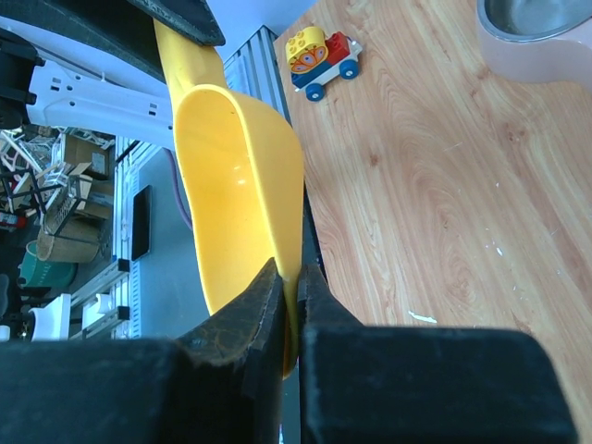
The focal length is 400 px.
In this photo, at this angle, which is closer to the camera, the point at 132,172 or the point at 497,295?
the point at 497,295

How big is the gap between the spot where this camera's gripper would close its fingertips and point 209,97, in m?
0.076

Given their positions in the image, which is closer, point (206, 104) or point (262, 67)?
point (206, 104)

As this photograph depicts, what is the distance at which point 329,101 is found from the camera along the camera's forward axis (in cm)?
59.8

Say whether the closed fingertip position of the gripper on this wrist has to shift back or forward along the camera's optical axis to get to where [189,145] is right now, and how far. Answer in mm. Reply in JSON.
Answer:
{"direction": "forward", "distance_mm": 27}

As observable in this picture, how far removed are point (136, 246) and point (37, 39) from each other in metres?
0.509

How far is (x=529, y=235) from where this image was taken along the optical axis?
1.222 ft

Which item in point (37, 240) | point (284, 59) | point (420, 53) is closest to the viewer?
point (420, 53)

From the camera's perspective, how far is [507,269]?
1.241 feet

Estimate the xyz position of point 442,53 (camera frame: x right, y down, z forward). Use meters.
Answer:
(0.183, -0.210, 0.483)

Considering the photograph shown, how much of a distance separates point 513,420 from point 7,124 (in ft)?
1.782

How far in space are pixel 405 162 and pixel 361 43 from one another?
21.8 centimetres

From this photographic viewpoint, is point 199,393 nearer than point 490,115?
Yes

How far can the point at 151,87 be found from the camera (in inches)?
20.30

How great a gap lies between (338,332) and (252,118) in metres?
0.117

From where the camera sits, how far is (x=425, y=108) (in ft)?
1.581

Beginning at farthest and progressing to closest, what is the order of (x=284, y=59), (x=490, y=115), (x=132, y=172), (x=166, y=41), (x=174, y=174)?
1. (x=132, y=172)
2. (x=174, y=174)
3. (x=284, y=59)
4. (x=490, y=115)
5. (x=166, y=41)

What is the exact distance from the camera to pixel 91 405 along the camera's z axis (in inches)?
1.23

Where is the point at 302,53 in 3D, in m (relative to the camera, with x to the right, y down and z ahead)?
(0.010, -0.231, 0.540)

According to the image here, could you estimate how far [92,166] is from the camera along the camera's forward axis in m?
3.125

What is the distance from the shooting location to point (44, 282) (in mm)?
3113

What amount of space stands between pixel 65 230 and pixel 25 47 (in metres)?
2.879

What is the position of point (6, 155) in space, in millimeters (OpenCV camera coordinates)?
(-2234, -511, 3111)

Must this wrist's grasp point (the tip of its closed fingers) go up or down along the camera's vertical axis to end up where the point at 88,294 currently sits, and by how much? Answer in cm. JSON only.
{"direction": "down", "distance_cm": 16.3}

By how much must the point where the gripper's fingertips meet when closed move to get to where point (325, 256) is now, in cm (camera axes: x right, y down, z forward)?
(4.1, 3.0, 38.7)

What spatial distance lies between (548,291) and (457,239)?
0.326ft

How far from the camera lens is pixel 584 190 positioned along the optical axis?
1.146 ft
